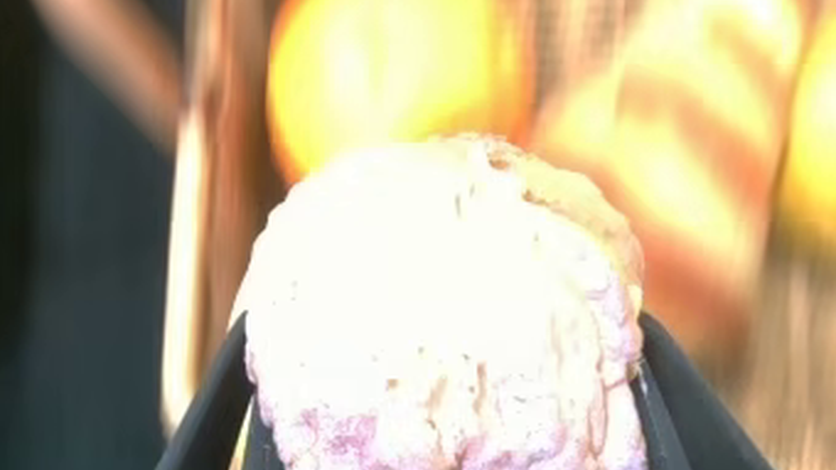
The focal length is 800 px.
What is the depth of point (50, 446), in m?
0.260
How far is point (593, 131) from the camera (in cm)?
19.6
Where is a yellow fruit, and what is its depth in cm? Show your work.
Position in the image: (402, 50)
Opposite edges: (269, 71), (519, 28)
Size in the image = sqrt((519 - 269)**2 + (71 - 28)**2) = 254 px
Physical size ~ 6.3 cm
Depth = focal length * physical size / size in the image = 800 * 6.3 / 254 = 19.8 cm
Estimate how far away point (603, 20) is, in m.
0.259
